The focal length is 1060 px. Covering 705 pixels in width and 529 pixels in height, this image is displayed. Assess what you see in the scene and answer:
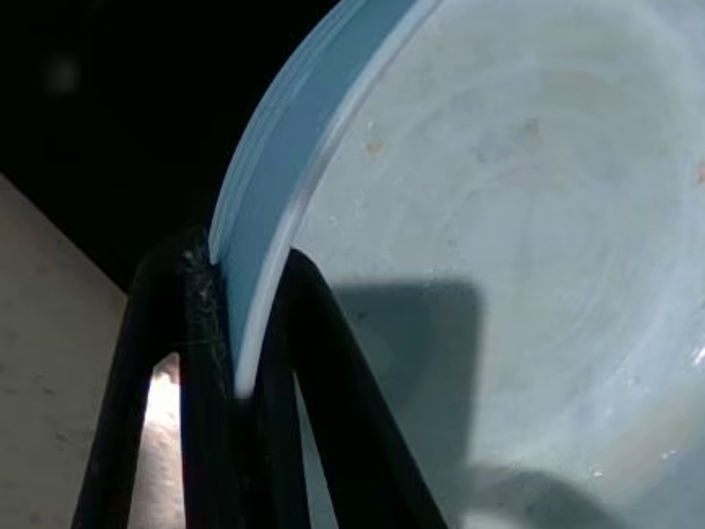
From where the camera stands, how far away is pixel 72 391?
0.284 metres

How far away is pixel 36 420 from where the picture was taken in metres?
0.281

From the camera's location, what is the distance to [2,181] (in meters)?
0.276

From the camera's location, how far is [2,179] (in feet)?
0.906
